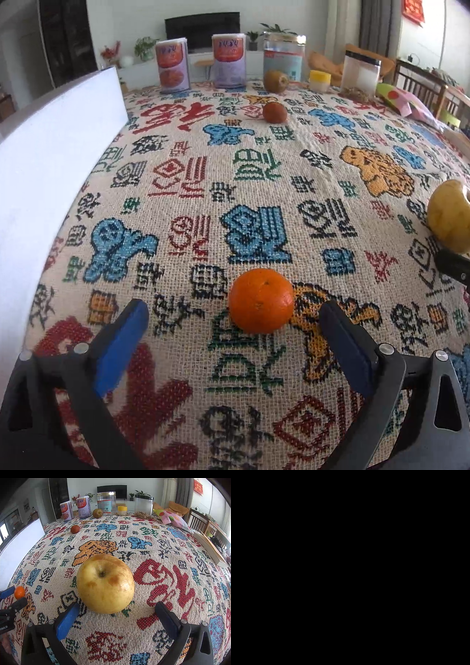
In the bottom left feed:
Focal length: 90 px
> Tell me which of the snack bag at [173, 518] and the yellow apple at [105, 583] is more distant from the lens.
Farther: the snack bag
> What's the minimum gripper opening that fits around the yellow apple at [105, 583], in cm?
Best guess: 5.7 centimeters.
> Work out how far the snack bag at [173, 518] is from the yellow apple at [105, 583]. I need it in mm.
roughly 416 millimeters
